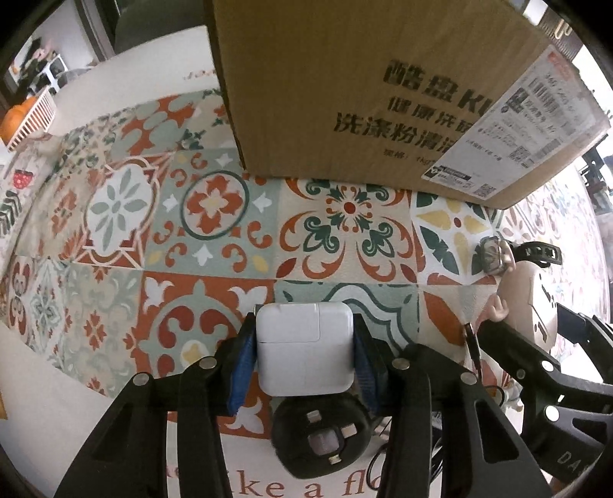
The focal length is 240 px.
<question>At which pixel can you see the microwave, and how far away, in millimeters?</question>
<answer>No microwave in view, so I can't say.</answer>
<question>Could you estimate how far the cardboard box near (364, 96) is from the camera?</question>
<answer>Judging by eye, the cardboard box near (364, 96) is 83 mm from the camera.</answer>
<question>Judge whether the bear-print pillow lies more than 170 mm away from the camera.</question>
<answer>I don't see a bear-print pillow.</answer>
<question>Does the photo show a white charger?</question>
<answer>Yes.</answer>
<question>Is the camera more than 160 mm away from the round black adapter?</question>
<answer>No.</answer>
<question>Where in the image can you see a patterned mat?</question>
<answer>(115, 215)</answer>
